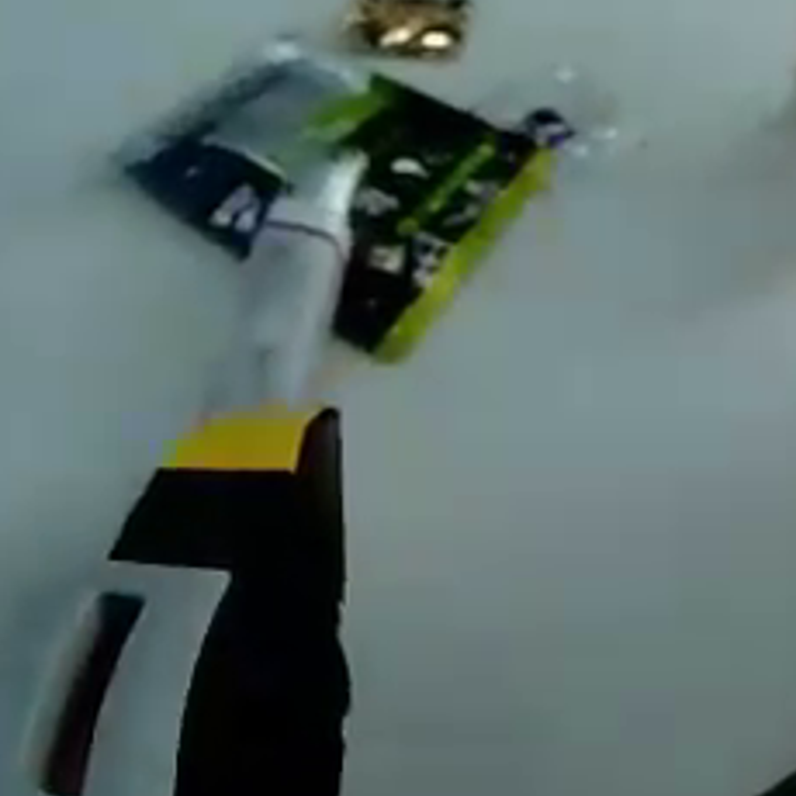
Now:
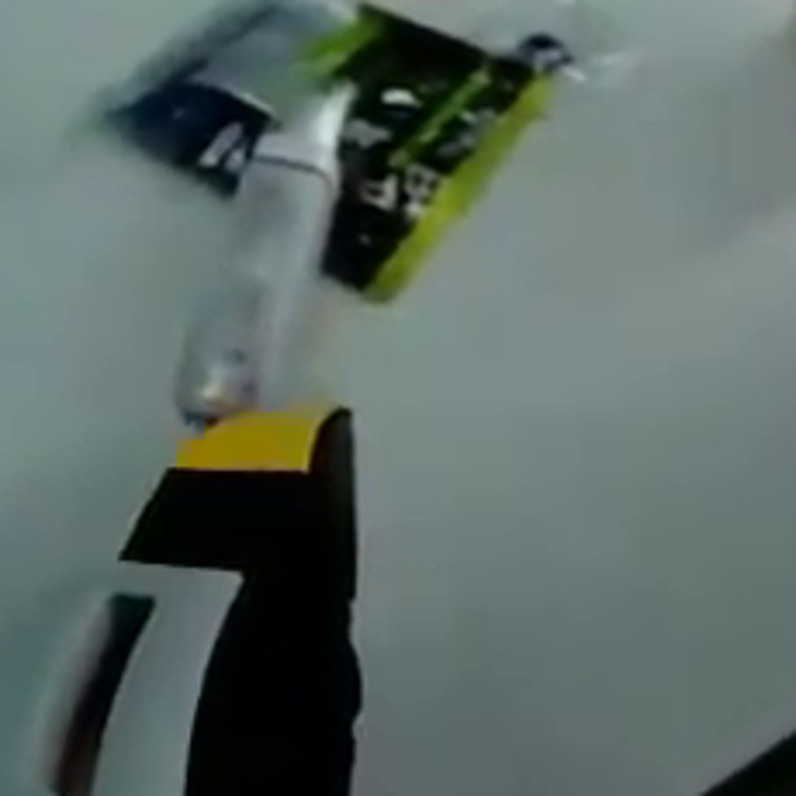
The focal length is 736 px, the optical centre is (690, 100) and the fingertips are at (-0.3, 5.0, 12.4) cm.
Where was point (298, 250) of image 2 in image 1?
[309, 312]
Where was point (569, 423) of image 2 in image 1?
[571, 480]
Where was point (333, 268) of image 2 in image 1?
[344, 330]
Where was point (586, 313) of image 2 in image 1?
[588, 377]
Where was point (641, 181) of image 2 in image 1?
[642, 253]
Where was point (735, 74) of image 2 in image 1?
[735, 149]
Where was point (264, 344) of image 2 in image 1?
[275, 402]
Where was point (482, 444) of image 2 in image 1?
[487, 498]
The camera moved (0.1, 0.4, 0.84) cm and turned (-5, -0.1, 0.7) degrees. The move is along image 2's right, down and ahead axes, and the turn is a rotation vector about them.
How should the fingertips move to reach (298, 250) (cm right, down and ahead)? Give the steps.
Match in image 1: (309, 312)
Lens distortion: too large to triangulate
Depth ≈ 18.0 cm
Right of the camera ≈ -10.8 cm
Down from the camera ≈ 4.2 cm
From the fingertips = (right, down, depth) - fingertips = (-10.8, 4.2, 18.0) - (-0.3, 5.0, 12.4) = (-10.5, -0.8, 5.6) cm
Between the fingers? no
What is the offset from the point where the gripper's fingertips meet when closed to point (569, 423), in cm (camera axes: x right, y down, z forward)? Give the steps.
Match in image 1: (571, 480)
Lens distortion: too large to triangulate
Depth ≈ 18.9 cm
Right of the camera ≈ -3.4 cm
Down from the camera ≈ 9.0 cm
From the fingertips = (right, down, depth) - fingertips = (-3.4, 9.0, 18.9) - (-0.3, 5.0, 12.4) = (-3.1, 4.0, 6.5) cm
Between the fingers? no
